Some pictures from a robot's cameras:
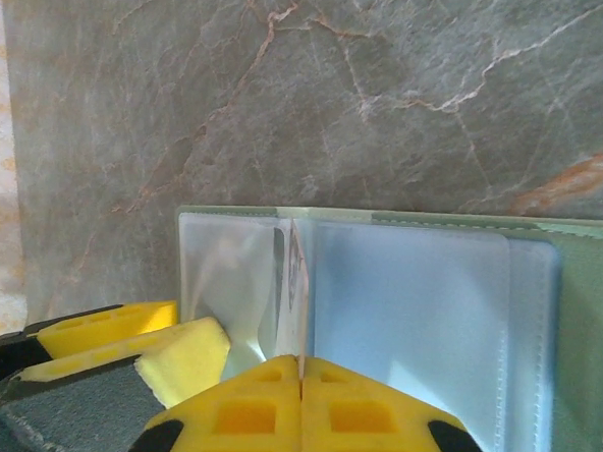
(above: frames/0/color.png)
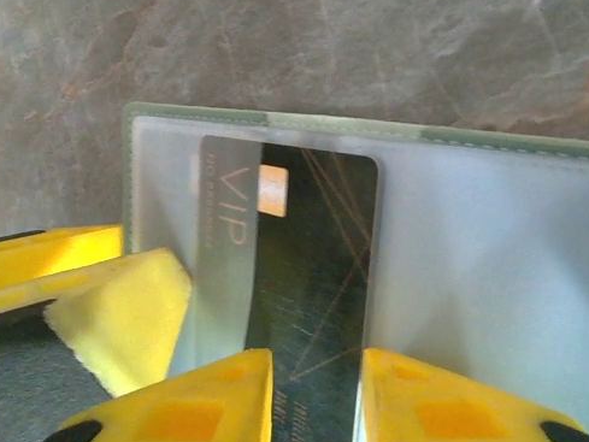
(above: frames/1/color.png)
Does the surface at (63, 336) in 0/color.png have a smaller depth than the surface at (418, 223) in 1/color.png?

No.

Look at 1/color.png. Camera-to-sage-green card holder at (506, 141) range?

80 mm.

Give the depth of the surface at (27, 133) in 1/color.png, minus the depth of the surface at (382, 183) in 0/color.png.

115 mm.

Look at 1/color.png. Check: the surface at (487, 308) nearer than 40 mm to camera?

No.

